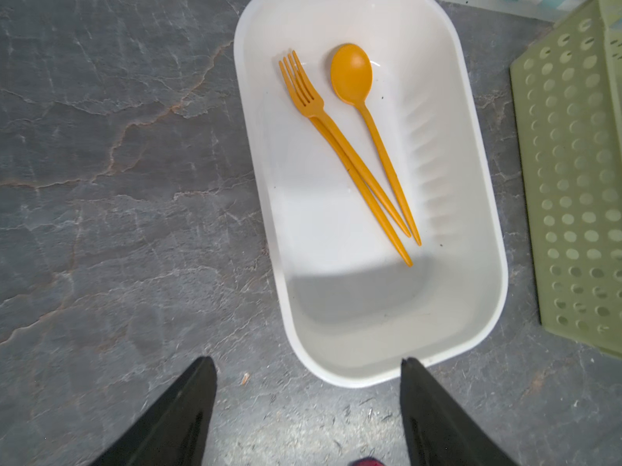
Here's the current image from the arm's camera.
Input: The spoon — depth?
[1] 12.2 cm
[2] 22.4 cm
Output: [2]
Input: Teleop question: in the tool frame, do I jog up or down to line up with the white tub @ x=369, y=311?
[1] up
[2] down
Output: [2]
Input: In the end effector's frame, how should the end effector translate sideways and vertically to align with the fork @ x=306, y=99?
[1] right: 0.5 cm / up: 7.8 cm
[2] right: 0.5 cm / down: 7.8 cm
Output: [1]
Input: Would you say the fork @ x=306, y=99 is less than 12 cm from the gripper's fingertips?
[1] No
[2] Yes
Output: [1]
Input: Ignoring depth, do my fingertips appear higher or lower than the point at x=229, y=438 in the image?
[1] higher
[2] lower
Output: [1]
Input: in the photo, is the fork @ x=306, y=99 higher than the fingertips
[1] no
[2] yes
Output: [2]
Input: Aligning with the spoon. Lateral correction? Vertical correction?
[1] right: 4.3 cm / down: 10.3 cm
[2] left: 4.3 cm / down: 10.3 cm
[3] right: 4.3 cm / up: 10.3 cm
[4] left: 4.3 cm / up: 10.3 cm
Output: [3]
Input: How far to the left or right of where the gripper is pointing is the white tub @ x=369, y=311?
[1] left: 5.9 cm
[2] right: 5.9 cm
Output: [2]
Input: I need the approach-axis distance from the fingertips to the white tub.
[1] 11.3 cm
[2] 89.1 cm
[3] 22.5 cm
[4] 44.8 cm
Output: [1]
